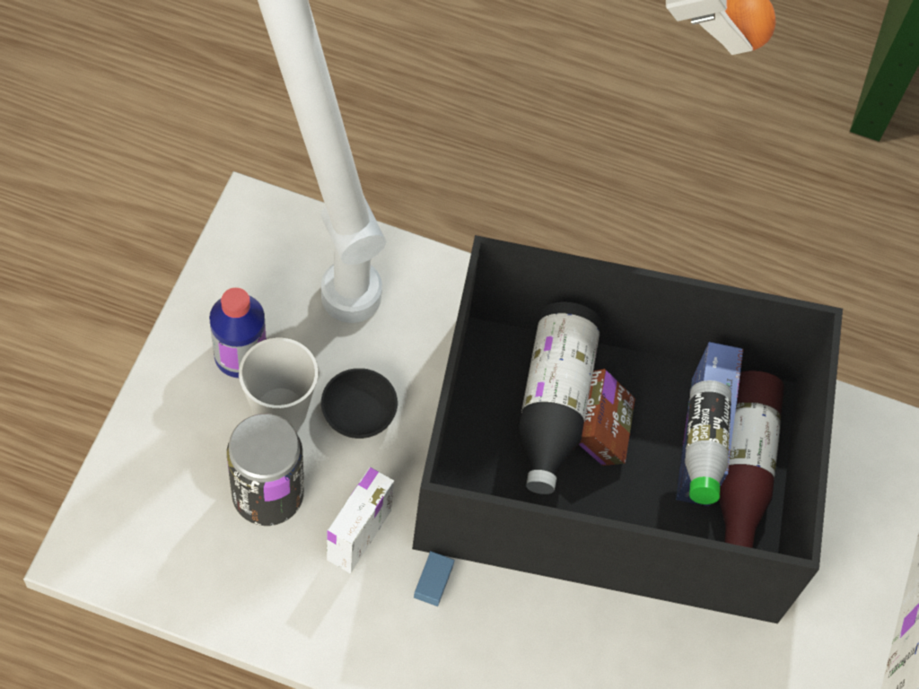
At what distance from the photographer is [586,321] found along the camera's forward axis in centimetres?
181.6

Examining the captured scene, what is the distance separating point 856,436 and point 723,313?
0.753 feet

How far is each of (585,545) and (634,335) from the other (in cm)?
30.2

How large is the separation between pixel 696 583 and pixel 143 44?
165.6cm

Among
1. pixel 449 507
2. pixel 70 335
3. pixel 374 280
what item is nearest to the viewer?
pixel 449 507

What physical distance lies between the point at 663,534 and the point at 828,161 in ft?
4.798

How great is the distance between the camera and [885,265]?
284.7 cm

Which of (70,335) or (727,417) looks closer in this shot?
(727,417)

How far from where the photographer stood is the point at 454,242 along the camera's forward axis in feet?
9.205

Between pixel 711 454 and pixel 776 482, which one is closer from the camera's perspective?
pixel 711 454

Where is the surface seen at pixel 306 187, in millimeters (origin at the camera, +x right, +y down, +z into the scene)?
(-260, -268, 2836)

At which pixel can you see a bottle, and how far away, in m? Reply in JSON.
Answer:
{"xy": [557, 389], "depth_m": 1.768}

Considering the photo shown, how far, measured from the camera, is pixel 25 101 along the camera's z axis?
2875 mm

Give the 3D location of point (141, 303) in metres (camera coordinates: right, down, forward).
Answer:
(-0.517, -0.066, 2.710)

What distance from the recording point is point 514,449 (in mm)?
1856

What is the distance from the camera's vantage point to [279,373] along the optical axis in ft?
6.054

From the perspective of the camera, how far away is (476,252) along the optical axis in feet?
5.828

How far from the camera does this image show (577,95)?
9.729ft
